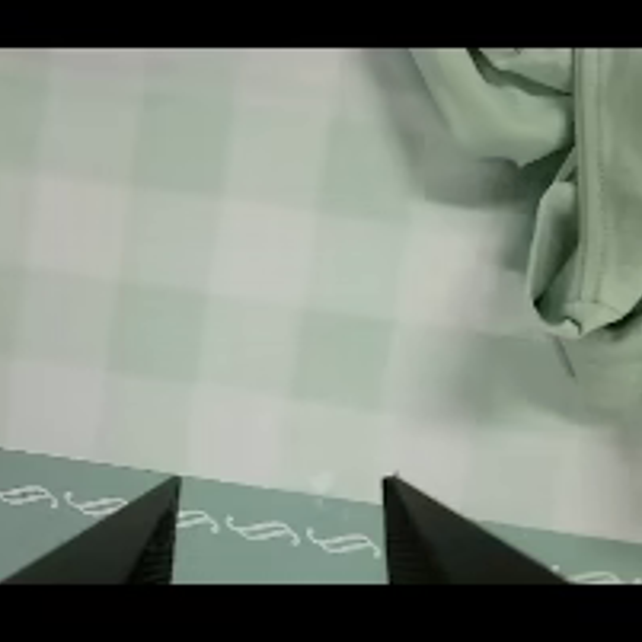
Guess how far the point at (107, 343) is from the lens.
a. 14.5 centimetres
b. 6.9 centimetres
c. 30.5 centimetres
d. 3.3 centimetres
c. 30.5 centimetres
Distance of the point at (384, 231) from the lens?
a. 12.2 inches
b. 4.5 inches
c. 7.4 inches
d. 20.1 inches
a. 12.2 inches
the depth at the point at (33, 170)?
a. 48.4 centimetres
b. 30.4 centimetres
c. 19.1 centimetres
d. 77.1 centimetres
b. 30.4 centimetres
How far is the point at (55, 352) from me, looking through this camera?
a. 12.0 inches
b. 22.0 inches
a. 12.0 inches
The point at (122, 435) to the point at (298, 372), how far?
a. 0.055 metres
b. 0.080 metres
b. 0.080 metres
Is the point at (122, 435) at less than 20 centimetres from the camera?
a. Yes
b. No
b. No
